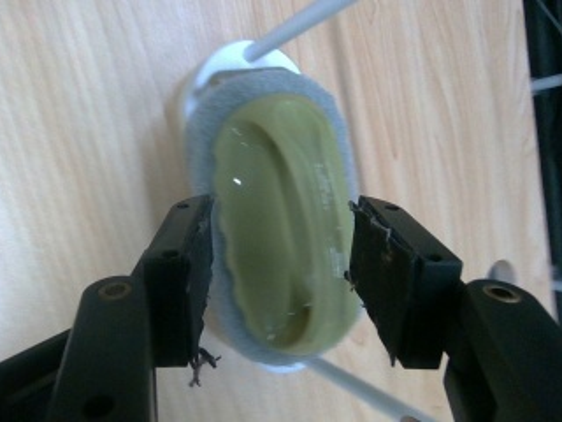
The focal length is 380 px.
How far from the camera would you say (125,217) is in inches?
6.93

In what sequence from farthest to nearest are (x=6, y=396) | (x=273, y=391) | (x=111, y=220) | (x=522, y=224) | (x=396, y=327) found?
(x=522, y=224) > (x=273, y=391) > (x=111, y=220) > (x=396, y=327) > (x=6, y=396)

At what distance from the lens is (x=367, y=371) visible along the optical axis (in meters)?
0.271

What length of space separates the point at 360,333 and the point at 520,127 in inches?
9.68

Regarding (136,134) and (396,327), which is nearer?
(396,327)

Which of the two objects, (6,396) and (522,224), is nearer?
(6,396)

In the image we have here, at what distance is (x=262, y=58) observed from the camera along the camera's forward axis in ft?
0.622

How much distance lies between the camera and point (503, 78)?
1.129 ft

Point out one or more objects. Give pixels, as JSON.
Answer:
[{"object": "wire rack", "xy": [295, 23]}]

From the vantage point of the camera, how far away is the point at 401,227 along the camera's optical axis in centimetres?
8.9

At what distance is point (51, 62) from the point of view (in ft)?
0.514

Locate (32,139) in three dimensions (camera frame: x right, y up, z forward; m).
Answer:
(-0.106, 0.031, 0.153)

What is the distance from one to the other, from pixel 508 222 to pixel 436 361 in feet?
1.070

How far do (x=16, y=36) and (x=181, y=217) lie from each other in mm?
128

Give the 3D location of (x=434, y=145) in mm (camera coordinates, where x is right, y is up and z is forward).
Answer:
(115, 50, 299)

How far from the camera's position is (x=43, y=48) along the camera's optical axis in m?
0.154

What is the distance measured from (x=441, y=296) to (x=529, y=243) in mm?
366

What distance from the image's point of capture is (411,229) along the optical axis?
88 millimetres
